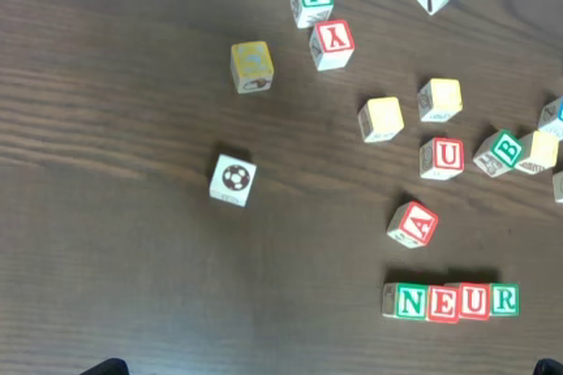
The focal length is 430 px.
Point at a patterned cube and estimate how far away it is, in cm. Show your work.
Position in the image: (441, 95)
Opposite edges: (417, 100), (461, 100)
Span in pixels = 461 − 417 = 44 px
Actual span ≈ 4.1 cm
Distance from the camera = focal length × actual span / span in pixels = 430 × 4.1 / 44 = 40.1 cm
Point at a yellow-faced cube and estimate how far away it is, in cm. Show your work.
Position in the image: (252, 65)
Opposite edges: (232, 70), (272, 63)
Span in pixels = √((272 − 232)² + (70 − 63)²) = 41 px
Actual span ≈ 3.4 cm
Distance from the camera = focal length × actual span / span in pixels = 430 × 3.4 / 41 = 35.7 cm
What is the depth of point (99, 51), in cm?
35.4
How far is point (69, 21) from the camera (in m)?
0.352
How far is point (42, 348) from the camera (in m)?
0.314
